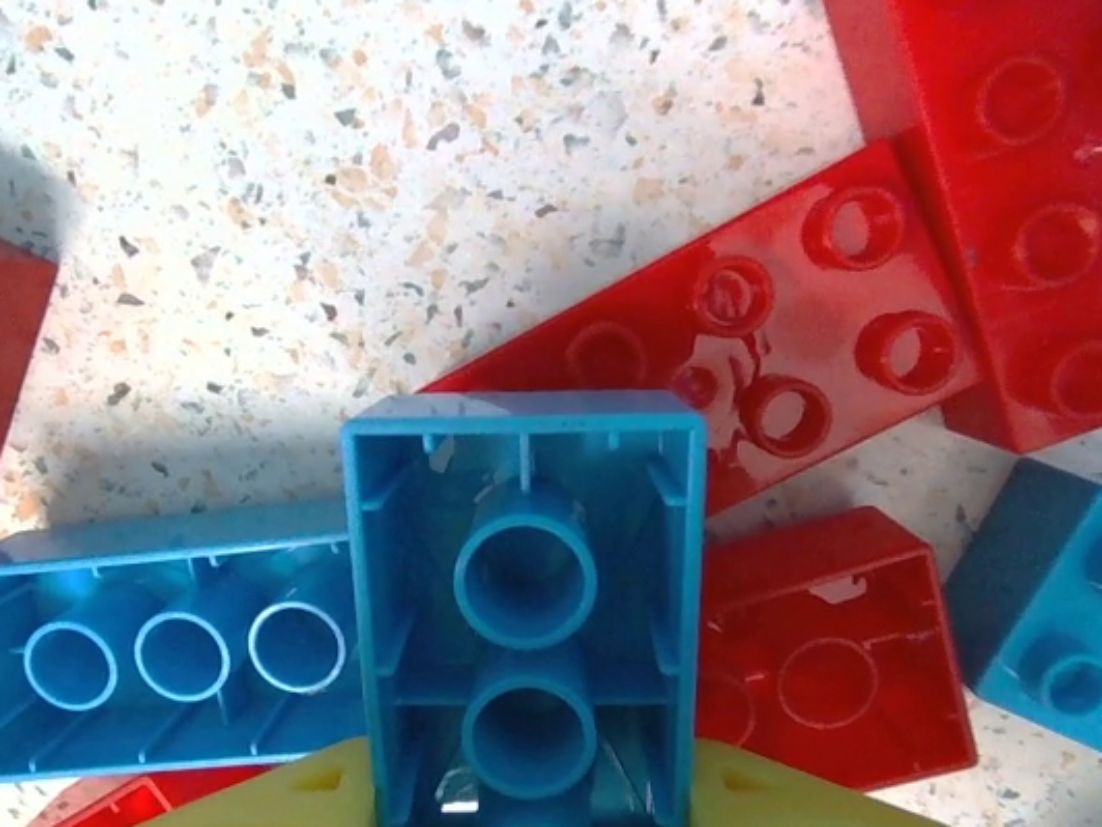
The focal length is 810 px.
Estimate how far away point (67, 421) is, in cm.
12.4
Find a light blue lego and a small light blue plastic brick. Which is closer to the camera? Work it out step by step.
Light blue lego: pixel (1065, 587), depth ≈ 10.2 cm
Small light blue plastic brick: pixel (485, 587), depth ≈ 8.0 cm
Depths: 8.0 < 10.2
Closer: small light blue plastic brick
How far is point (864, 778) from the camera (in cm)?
10.6
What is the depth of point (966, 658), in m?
0.110
